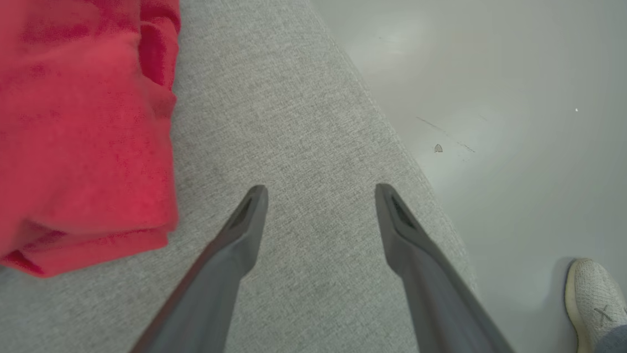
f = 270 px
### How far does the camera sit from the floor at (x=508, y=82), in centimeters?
23.8 cm

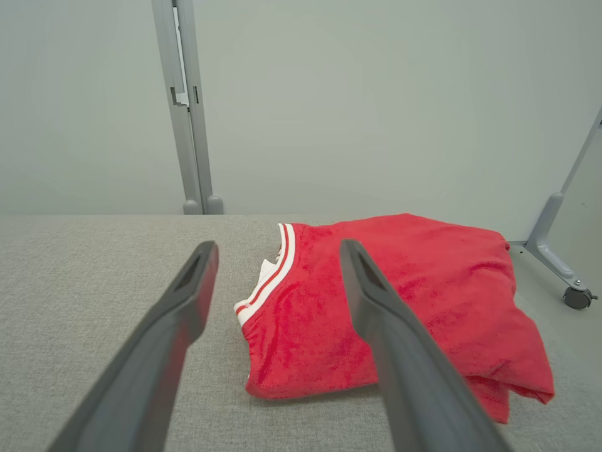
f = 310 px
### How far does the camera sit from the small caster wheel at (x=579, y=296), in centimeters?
84.9 cm

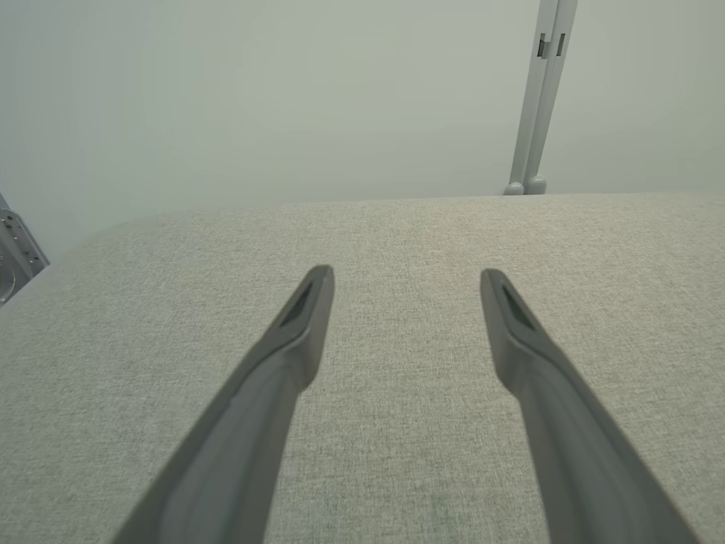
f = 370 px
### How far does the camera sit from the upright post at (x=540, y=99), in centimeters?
60.5 cm

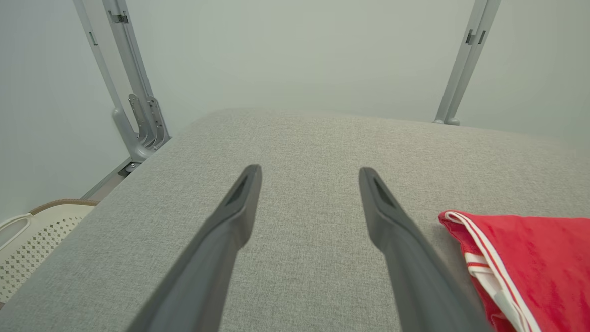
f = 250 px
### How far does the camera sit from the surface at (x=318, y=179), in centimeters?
30.5 cm

